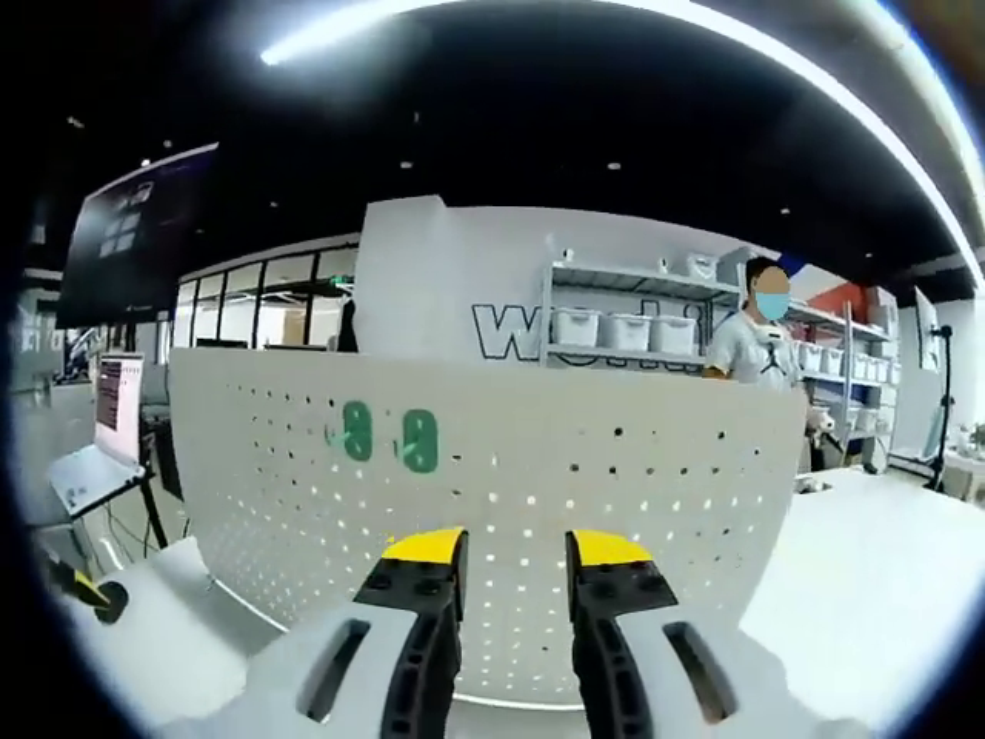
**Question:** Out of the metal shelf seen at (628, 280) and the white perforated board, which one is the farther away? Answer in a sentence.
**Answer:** The metal shelf, it's more distant.

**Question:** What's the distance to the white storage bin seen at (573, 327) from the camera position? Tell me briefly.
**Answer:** About 206.0 cm from the camera.

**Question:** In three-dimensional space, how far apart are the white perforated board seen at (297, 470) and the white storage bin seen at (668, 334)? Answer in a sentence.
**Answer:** It comes to 227.1 cm.

